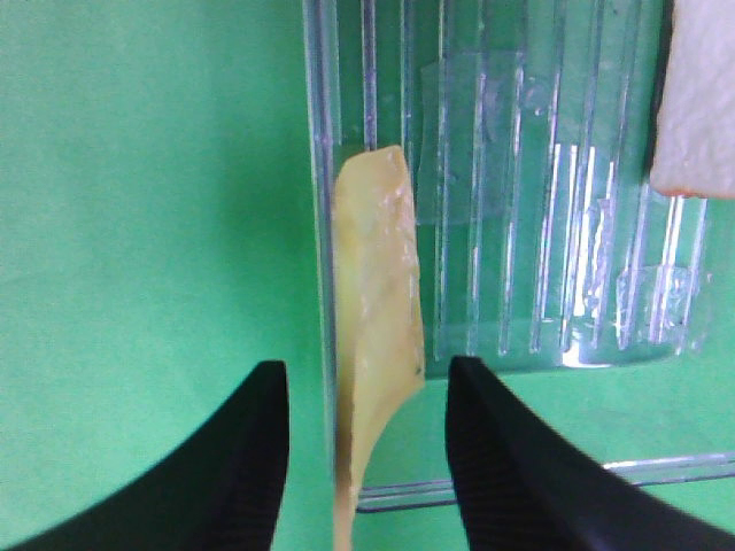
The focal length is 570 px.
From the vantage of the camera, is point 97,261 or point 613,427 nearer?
point 97,261

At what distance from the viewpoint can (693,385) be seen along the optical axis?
0.684 ft

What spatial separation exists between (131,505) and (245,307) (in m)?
0.112

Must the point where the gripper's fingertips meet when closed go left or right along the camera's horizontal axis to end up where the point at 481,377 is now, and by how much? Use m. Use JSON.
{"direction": "right", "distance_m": 0.022}

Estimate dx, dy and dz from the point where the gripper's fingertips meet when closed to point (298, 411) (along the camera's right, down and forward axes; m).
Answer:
(-0.023, 0.023, 0.072)

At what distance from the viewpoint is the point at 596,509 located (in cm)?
6.7

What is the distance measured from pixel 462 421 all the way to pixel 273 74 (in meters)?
0.107

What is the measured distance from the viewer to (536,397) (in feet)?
0.664

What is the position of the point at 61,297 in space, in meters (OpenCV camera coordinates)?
(-0.091, 0.014, 0.172)

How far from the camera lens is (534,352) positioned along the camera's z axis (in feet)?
0.645

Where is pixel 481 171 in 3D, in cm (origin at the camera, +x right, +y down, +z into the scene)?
(3.6, -2.4, 17.4)

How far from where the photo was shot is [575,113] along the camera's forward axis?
17.2 centimetres

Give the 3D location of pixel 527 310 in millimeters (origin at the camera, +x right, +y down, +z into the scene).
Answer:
(55, 20, 191)

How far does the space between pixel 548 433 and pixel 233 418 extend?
4.9 centimetres

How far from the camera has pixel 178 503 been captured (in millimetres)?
69

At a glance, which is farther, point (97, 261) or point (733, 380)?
point (733, 380)

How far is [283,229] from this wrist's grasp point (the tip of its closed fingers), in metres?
0.070

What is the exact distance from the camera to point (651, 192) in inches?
7.17

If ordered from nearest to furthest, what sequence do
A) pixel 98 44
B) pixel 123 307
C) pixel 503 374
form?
pixel 98 44 < pixel 123 307 < pixel 503 374

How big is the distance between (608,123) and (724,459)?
0.144 m

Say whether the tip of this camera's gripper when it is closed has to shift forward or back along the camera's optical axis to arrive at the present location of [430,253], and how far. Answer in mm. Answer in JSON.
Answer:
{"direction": "forward", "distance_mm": 60}

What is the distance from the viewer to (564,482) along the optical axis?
0.241ft

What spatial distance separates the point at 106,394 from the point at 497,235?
0.135m

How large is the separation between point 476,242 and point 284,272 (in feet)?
0.202

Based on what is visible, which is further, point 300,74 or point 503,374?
point 503,374

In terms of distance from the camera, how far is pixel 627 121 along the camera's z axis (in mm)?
174

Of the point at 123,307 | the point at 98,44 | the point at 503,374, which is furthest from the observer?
the point at 503,374
